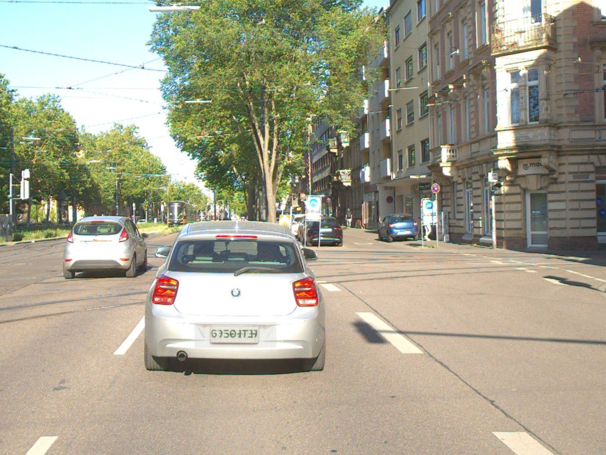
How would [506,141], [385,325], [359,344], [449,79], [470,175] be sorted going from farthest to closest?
[449,79] > [470,175] > [506,141] > [385,325] > [359,344]

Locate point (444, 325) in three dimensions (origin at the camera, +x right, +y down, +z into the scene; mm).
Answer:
(1928, 1279, 10717)

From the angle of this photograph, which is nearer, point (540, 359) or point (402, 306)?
point (540, 359)

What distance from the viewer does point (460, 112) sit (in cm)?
3973

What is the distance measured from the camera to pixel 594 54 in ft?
103

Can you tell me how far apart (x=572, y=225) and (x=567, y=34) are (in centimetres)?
729

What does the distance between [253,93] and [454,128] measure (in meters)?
16.8

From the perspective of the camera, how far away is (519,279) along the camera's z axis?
17.8m

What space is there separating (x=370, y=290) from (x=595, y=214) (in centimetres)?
1955

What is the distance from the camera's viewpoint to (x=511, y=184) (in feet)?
108

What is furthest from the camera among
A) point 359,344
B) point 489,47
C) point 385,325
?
point 489,47

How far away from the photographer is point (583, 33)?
3133 centimetres

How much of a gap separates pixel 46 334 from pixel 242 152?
190 ft

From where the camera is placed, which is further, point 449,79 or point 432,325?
point 449,79

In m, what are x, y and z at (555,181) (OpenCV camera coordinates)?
(10.21, -1.78, 31.76)

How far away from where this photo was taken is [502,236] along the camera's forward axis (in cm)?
3361

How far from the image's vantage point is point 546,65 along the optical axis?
3084 cm

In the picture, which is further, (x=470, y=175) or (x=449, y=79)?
(x=449, y=79)

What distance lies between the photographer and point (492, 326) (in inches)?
423

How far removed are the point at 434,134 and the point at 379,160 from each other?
18235mm

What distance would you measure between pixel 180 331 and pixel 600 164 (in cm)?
2823

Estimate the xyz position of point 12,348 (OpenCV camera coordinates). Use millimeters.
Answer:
(-3285, 1302, 8607)

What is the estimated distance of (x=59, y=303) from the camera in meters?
13.0
